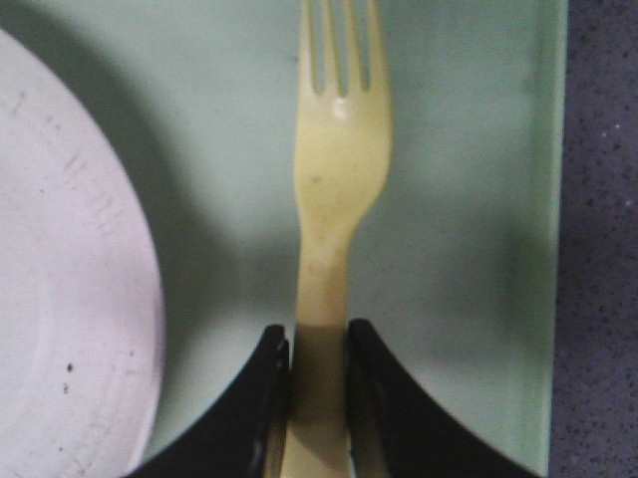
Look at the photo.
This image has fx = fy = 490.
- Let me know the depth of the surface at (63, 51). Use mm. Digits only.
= 156
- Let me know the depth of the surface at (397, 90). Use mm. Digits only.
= 162
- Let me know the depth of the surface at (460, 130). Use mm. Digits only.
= 164
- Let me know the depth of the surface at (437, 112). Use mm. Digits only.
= 163
